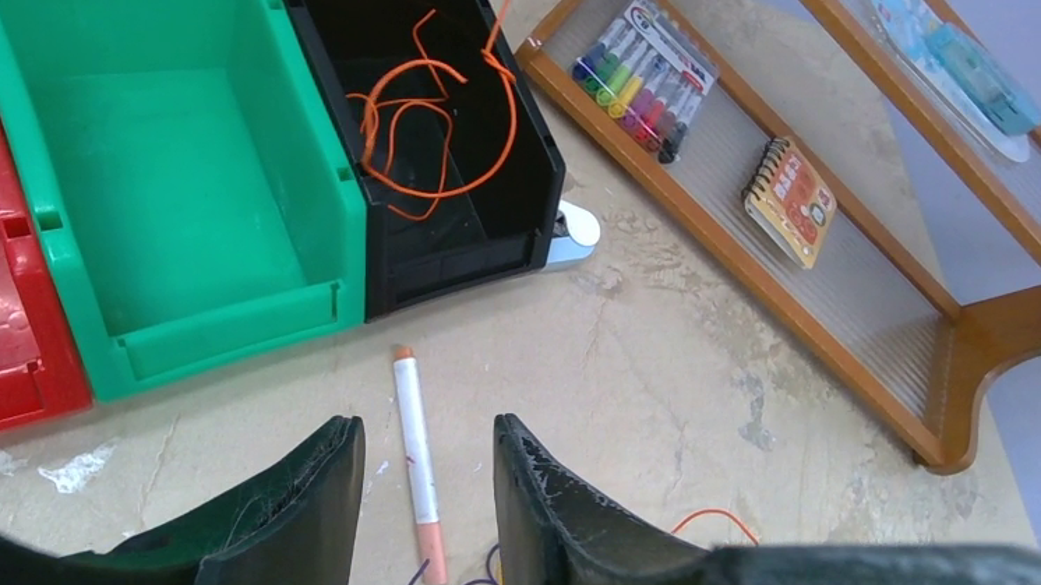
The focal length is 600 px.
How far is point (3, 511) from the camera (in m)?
0.239
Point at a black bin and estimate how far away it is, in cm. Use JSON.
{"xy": [504, 208], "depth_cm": 36.1}
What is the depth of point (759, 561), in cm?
3.2
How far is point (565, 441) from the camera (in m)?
0.366
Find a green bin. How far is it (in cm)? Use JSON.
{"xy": [191, 187], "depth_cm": 30.9}
